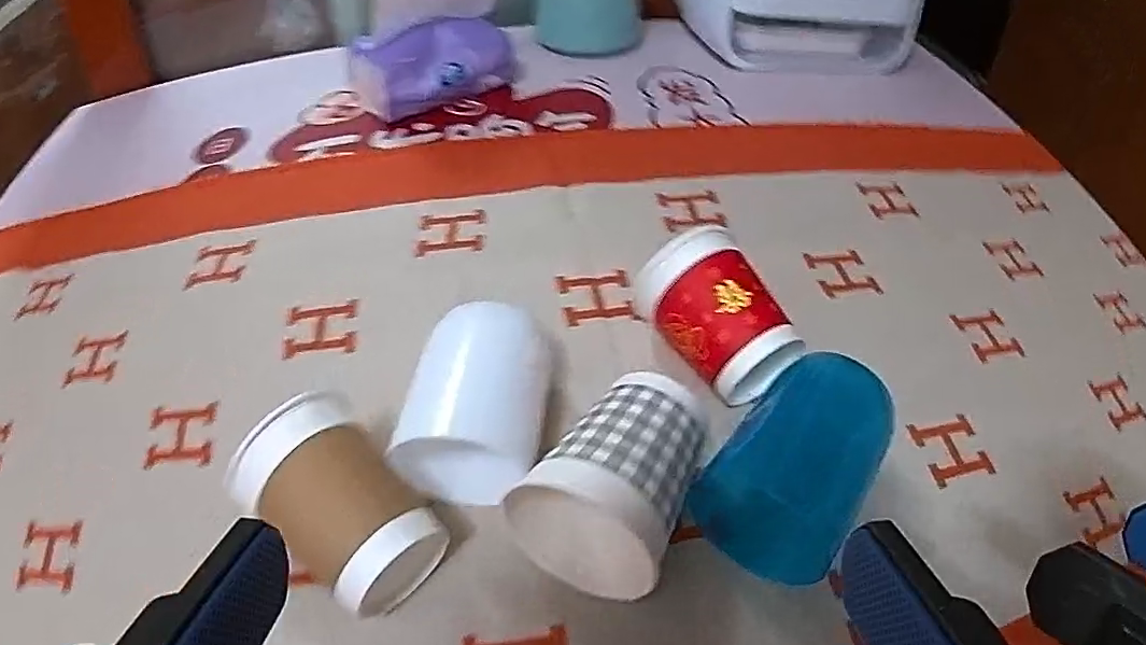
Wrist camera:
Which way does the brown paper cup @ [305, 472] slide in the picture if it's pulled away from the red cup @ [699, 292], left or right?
Left
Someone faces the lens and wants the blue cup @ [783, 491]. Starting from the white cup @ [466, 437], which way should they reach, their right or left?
Left
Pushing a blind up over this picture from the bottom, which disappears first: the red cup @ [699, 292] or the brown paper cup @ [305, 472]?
The brown paper cup
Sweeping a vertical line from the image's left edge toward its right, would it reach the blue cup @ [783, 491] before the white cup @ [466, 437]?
No
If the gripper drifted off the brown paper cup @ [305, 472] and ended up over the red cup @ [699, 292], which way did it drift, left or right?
Right
